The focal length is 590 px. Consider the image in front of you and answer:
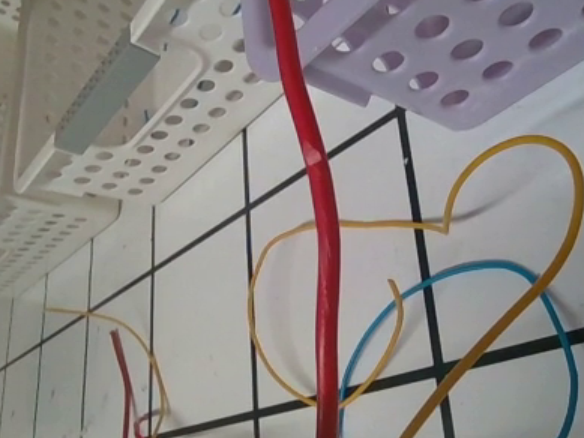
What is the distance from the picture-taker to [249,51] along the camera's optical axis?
0.156m

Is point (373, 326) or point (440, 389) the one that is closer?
point (440, 389)

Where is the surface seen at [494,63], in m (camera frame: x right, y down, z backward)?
(0.058, -0.044, -0.171)

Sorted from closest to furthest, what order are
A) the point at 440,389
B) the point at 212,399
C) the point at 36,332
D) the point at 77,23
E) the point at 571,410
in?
the point at 571,410 < the point at 440,389 < the point at 212,399 < the point at 77,23 < the point at 36,332

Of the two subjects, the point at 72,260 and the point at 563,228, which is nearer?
the point at 563,228

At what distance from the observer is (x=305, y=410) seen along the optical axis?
23.0 cm

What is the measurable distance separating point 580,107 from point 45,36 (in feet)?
1.073

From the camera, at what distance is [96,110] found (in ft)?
0.864

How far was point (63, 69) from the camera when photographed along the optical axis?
0.379 meters

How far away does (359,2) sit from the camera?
0.418ft

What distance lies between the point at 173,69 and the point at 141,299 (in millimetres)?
160

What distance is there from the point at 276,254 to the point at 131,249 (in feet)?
0.527

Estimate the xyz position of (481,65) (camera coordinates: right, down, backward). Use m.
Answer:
(0.052, -0.042, -0.166)

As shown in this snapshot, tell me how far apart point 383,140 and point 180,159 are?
13.7cm

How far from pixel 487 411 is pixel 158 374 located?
211 millimetres

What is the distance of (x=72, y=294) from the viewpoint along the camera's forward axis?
465 mm

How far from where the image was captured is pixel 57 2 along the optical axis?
1.316 ft

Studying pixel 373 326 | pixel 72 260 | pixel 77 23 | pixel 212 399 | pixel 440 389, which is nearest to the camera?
pixel 440 389

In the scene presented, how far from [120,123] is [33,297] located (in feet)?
1.023

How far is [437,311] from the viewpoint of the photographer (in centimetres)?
19.2

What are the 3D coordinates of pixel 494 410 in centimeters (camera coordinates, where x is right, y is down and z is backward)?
(5.9, 5.6, -16.7)

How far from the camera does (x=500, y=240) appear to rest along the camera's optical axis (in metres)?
0.180

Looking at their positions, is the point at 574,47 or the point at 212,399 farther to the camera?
the point at 212,399
